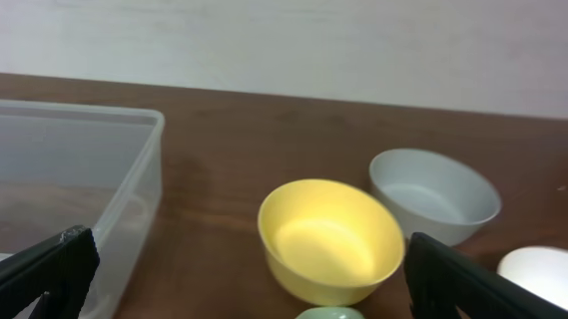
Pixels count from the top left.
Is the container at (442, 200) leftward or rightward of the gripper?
right
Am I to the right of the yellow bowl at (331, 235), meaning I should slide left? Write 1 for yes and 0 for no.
0
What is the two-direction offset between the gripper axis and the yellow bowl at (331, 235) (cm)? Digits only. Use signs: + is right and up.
(8.3, -14.8)
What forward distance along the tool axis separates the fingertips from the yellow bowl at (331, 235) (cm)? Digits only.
17.8
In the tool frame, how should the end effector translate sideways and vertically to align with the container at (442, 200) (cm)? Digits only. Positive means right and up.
(22.4, -14.7)
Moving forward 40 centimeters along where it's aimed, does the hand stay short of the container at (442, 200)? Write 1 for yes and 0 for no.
0
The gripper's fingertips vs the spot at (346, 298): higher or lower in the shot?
higher
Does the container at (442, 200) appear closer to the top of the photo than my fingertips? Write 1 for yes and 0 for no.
1
